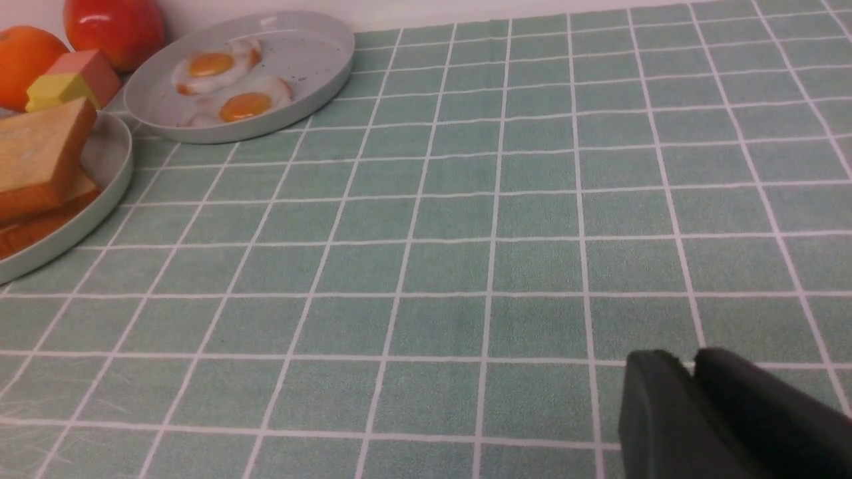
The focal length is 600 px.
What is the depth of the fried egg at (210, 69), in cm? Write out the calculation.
Actual size ≈ 7.8 cm
Opposite edges: (172, 82), (261, 53)
Size in pixels = √((261 - 172)² + (82 - 53)²) = 94 px
Depth = focal length × actual size / size in pixels = 600 × 7.8 / 94 = 49.8 cm
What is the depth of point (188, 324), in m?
0.32
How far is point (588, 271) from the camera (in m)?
0.31
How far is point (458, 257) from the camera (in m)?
0.33
